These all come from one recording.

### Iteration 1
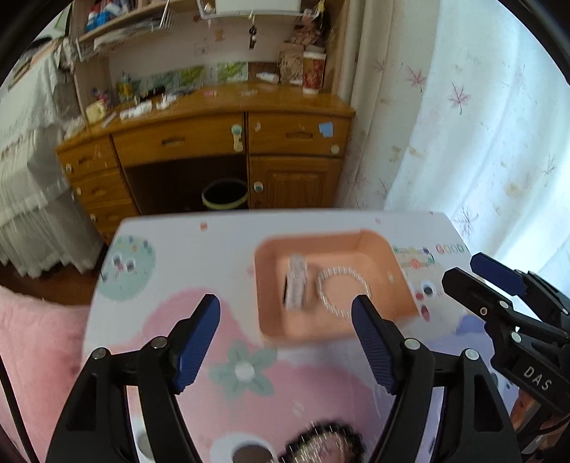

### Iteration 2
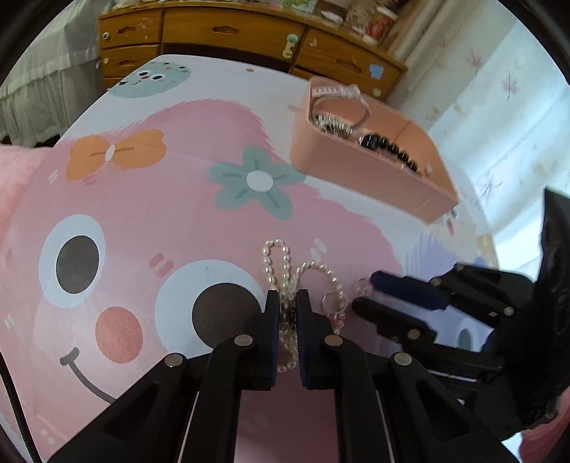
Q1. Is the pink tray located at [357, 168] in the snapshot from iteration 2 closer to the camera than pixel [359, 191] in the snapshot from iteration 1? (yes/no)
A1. yes

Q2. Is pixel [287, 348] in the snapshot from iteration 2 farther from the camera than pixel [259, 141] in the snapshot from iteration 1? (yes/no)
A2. no

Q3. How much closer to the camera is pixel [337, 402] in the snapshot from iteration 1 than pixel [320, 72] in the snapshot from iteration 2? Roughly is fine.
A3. 42 cm

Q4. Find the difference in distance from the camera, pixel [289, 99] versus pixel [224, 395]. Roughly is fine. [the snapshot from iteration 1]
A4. around 49 cm

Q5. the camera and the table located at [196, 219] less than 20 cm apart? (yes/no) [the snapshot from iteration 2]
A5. yes

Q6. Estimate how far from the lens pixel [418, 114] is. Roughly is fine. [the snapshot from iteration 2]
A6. around 49 cm

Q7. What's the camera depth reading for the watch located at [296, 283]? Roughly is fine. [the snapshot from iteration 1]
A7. around 23 cm

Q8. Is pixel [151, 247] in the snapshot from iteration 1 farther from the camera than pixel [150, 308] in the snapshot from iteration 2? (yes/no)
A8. yes

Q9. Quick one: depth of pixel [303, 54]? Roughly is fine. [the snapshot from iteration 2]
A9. around 55 cm

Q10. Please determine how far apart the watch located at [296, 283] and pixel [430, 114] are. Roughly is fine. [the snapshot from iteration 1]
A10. around 40 cm

